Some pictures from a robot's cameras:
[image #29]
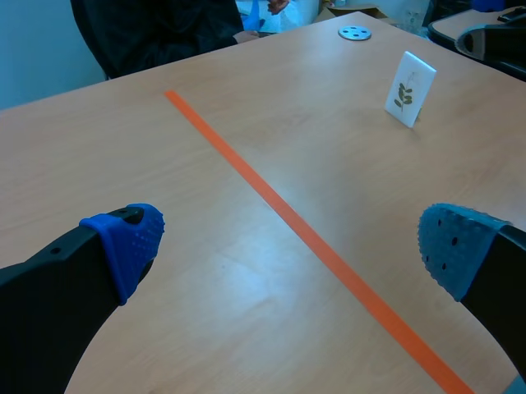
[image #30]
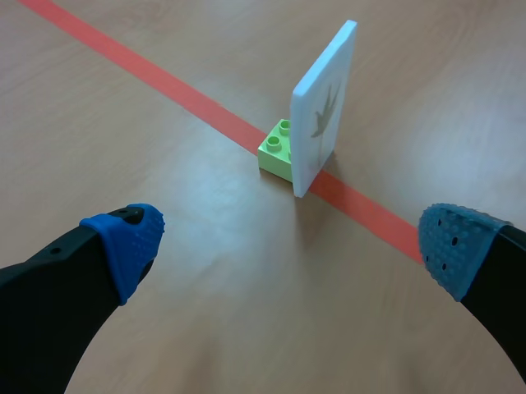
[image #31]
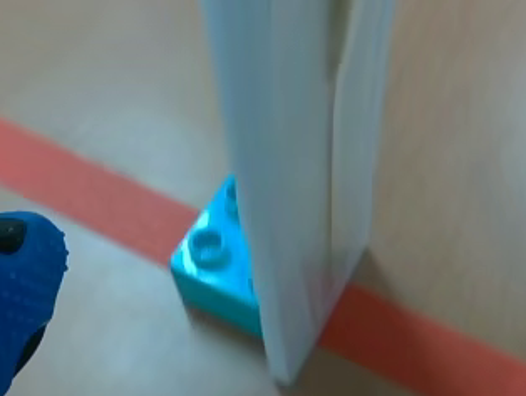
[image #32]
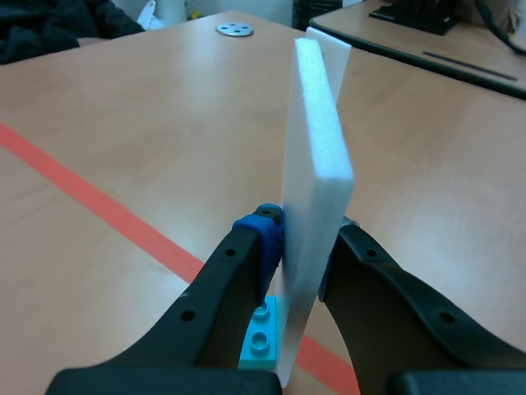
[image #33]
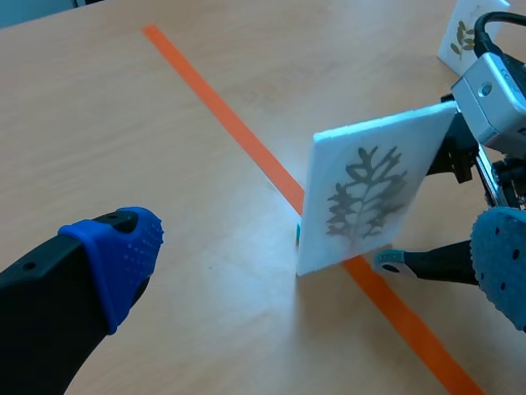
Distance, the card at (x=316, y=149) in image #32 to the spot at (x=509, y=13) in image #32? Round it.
95 centimetres
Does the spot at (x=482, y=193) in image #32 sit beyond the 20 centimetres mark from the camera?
yes
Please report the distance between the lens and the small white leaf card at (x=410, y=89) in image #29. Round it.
48 centimetres
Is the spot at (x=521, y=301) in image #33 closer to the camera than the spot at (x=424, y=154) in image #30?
yes
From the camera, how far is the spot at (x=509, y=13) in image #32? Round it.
72 centimetres
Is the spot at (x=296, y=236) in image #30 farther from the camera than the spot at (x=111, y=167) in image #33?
no
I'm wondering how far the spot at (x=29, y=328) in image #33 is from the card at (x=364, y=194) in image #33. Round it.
21 centimetres
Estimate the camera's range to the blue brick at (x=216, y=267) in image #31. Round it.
15 centimetres
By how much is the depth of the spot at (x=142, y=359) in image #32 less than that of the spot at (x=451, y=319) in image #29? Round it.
25 centimetres
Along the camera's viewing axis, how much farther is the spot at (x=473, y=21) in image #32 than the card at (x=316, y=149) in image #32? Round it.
71 centimetres
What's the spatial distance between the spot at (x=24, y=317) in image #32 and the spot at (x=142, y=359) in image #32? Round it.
19 centimetres
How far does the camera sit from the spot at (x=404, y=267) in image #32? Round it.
25 centimetres
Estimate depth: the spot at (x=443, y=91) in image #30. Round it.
25 centimetres
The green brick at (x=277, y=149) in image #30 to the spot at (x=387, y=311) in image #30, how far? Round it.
11 centimetres
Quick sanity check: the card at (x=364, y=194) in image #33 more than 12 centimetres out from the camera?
yes
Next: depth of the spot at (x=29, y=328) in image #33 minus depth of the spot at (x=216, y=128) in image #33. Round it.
-33 centimetres
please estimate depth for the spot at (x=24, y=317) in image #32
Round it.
19 centimetres
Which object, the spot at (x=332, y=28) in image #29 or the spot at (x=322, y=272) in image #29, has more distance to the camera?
the spot at (x=332, y=28) in image #29
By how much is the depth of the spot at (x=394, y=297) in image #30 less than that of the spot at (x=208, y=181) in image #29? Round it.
23 centimetres
